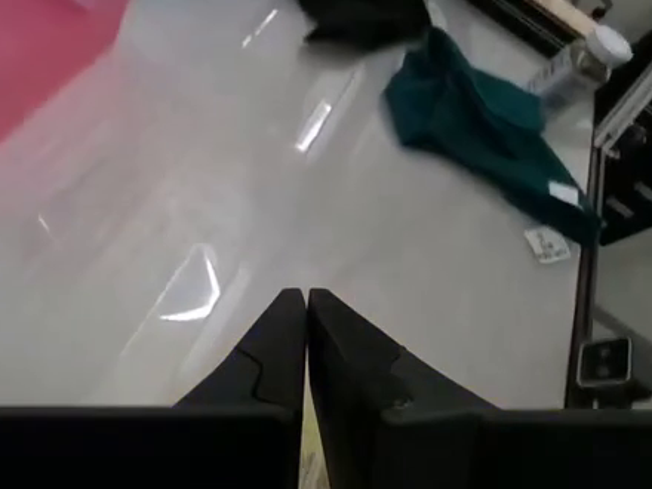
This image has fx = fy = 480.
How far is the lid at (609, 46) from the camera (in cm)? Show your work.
Actual size ≈ 4.9 cm
Endpoints: (593, 33), (627, 61)
Size in pixels = √((627 − 593)² + (61 − 33)²) = 44 px
Distance from the camera = focal length × actual size ÷ size in pixels = 480 × 4.9 ÷ 44 = 53.5 cm
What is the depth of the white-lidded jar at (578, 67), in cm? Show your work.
Actual size ≈ 5.5 cm
Endpoints: (563, 50), (597, 88)
Size in pixels = √((597 − 563)² + (88 − 50)²) = 51 px
Distance from the camera = focal length × actual size ÷ size in pixels = 480 × 5.5 ÷ 51 = 51.8 cm
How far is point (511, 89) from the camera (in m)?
0.521
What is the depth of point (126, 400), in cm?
28.9
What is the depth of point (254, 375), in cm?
6.6
